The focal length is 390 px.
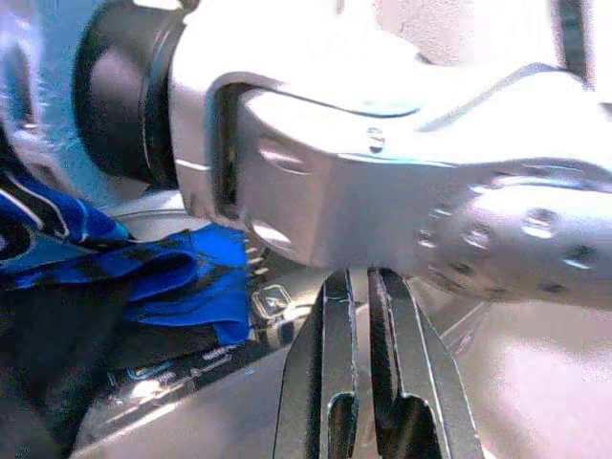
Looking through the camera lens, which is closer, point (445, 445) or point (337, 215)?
point (445, 445)

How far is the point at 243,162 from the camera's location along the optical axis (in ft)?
0.29

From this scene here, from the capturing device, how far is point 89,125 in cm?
8.9

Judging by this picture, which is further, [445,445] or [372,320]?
[372,320]

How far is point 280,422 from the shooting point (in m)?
0.07

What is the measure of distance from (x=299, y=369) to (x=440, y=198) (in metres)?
0.05

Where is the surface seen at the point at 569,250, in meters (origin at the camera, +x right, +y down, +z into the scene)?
(0.054, 0.005, 0.079)

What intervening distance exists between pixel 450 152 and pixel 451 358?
40 millimetres

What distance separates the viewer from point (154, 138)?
0.291ft

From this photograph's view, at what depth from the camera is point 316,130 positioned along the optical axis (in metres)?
0.08

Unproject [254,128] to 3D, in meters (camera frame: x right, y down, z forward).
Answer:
(-0.011, -0.021, 0.081)

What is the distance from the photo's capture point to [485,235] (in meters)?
0.08

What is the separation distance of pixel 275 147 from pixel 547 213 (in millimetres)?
58

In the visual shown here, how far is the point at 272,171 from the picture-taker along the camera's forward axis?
8.6cm

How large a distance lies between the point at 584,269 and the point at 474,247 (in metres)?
0.02

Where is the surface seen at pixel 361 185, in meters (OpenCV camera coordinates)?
(0.011, -0.009, 0.080)

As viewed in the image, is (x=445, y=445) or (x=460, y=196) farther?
(x=460, y=196)

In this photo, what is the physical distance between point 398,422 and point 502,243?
0.142ft

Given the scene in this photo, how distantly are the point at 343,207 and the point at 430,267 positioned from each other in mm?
29

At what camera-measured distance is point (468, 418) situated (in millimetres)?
63

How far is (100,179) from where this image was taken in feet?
0.32
